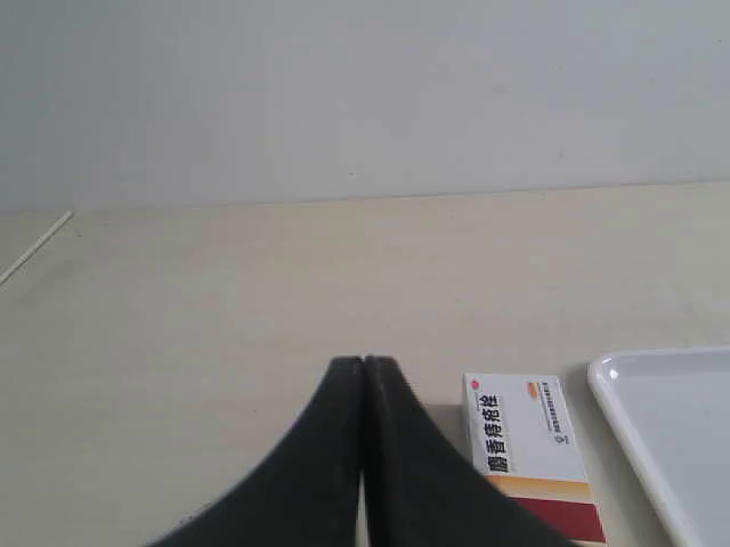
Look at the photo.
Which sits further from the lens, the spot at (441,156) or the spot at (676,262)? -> spot at (441,156)
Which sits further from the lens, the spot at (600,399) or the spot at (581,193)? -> spot at (581,193)
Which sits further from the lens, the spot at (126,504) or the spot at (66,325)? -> spot at (66,325)
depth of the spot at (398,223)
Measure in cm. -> 62.9
